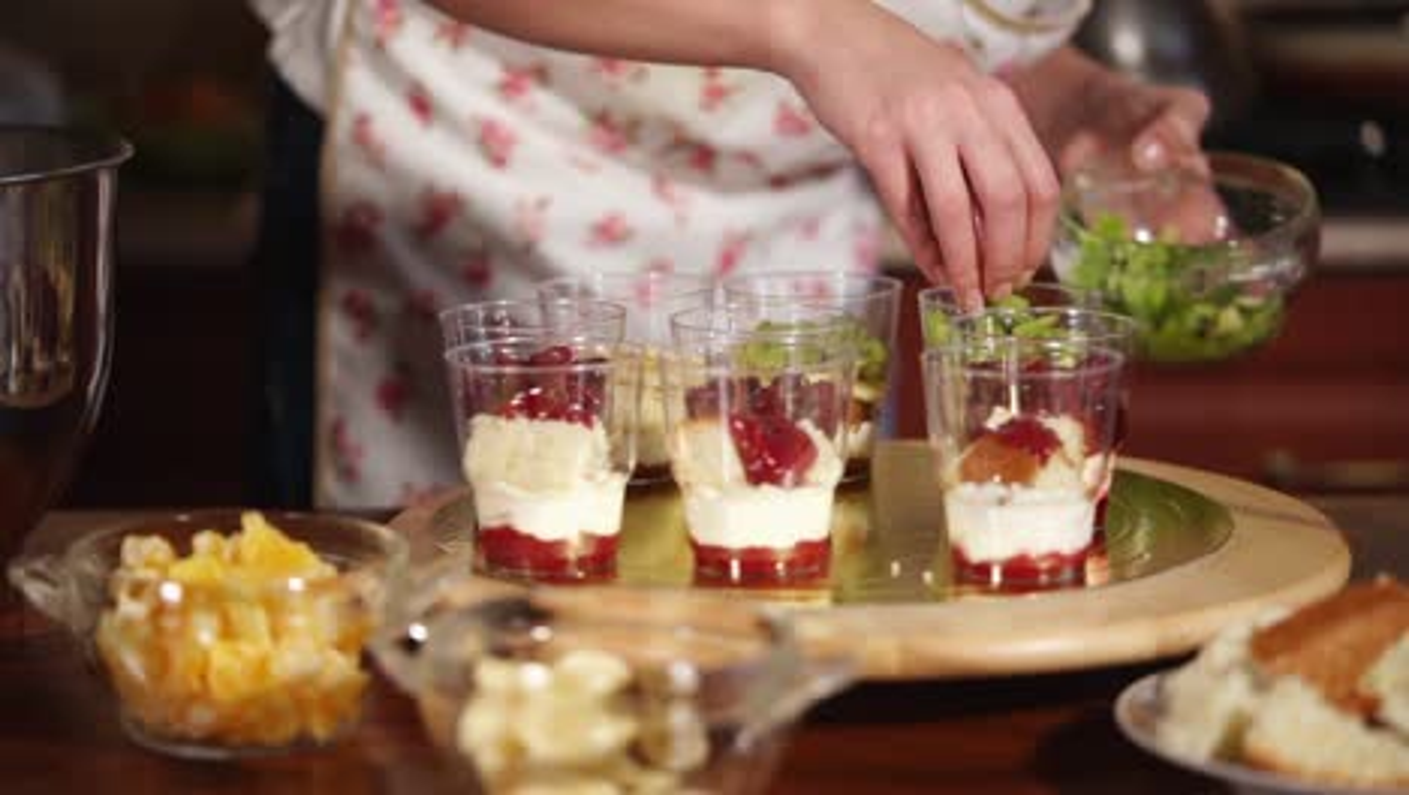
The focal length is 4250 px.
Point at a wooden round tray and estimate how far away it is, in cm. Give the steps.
Position in the image: (989, 633)
Edge pixels: (401, 525), (1341, 579)
Span in pixels = sqrt((1341 - 401)^2 + (579 - 525)^2) = 942 px
True span ≈ 35.1 cm
Depth = focal length * true span / span in pixels = 4250 * 35.1 / 942 = 158.4 cm
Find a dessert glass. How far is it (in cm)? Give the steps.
Position in the image: (760, 438)
Edge pixels: (754, 311), (760, 582)
Span in pixels = sqrt((760 - 754)^2 + (582 - 311)^2) = 271 px
True span ≈ 10.2 cm
Depth = focal length * true span / span in pixels = 4250 * 10.2 / 271 = 160.0 cm
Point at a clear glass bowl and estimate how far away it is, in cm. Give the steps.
Position in the image: (1193, 251)
Edge pixels: (1055, 248), (1314, 254)
Span in pixels = sqrt((1314 - 1055)^2 + (254 - 248)^2) = 259 px
True span ≈ 11.6 cm
Depth = focal length * true span / span in pixels = 4250 * 11.6 / 259 = 190.3 cm
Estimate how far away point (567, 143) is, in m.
2.098
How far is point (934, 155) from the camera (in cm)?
161.1
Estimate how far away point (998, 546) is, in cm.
157.1
